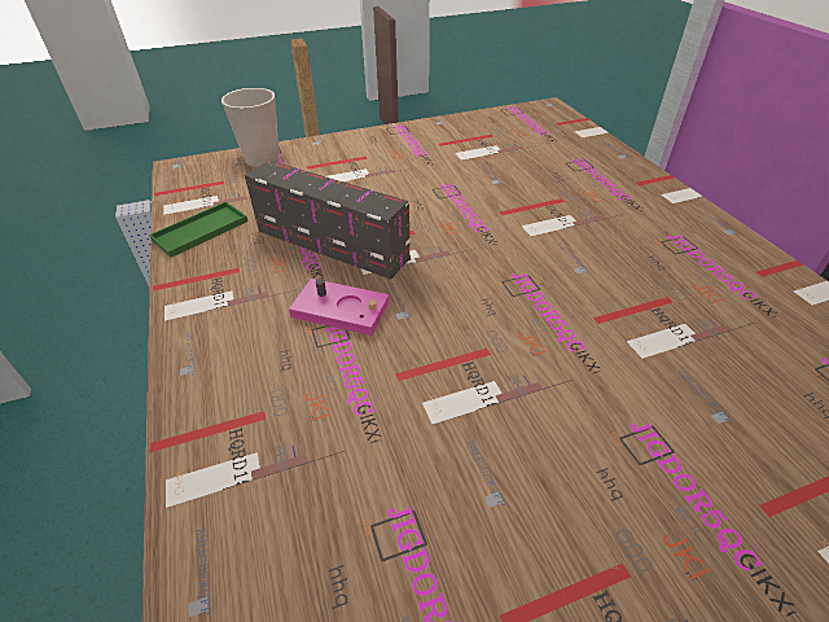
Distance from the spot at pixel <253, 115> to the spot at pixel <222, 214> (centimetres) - 17.2 cm
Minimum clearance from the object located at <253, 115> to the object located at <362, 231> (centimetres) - 15.3 cm
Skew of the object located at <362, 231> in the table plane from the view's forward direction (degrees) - 60°
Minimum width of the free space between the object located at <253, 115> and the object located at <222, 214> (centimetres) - 12.7 cm
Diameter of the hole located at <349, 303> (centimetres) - 2.9 cm
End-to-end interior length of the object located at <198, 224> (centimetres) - 11.7 cm
